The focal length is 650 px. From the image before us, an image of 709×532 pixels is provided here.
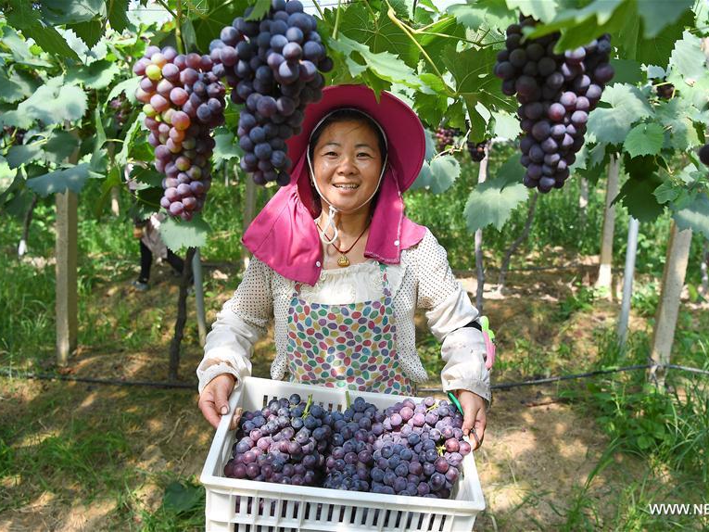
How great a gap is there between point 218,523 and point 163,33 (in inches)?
35.5

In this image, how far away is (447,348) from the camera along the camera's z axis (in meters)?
1.77

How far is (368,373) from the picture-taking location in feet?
6.10

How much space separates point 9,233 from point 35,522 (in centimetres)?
412

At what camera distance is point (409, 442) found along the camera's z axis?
4.77ft

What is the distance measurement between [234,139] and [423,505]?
1.72 meters

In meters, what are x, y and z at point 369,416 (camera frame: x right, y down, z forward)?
(0.04, 0.36, 1.56)

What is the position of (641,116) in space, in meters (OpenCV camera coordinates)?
(0.94, -0.49, 2.10)

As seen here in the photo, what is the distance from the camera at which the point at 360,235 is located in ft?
6.14

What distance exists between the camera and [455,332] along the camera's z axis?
70.7 inches

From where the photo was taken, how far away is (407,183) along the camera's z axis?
1875 mm

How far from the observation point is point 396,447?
1.43m

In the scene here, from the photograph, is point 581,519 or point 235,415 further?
point 581,519

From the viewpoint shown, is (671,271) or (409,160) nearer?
(409,160)

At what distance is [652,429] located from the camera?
296cm

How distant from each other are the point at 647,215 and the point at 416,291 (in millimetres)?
860

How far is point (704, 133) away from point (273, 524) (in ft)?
7.00

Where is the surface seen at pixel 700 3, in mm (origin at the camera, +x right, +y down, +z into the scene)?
(1240, -943, 2306)

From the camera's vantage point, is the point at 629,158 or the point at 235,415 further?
the point at 629,158

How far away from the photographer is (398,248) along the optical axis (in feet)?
5.85

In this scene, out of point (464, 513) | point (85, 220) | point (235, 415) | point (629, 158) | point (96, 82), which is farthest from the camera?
point (85, 220)

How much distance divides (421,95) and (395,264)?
0.53 m

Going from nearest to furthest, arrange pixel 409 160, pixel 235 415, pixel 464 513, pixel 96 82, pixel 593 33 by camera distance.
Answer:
pixel 593 33, pixel 464 513, pixel 235 415, pixel 409 160, pixel 96 82
